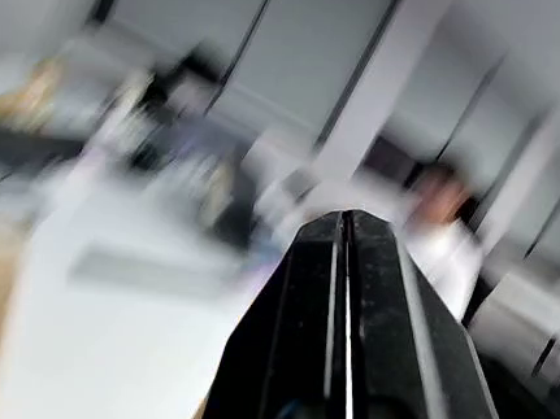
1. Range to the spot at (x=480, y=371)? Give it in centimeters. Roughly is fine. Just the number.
6
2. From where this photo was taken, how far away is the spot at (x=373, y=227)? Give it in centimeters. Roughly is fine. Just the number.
8
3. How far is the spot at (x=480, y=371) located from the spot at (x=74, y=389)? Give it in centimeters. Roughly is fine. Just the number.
47
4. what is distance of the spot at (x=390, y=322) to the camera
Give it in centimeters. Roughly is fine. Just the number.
6
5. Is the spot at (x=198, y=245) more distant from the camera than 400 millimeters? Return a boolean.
True
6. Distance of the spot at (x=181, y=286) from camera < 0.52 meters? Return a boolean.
False
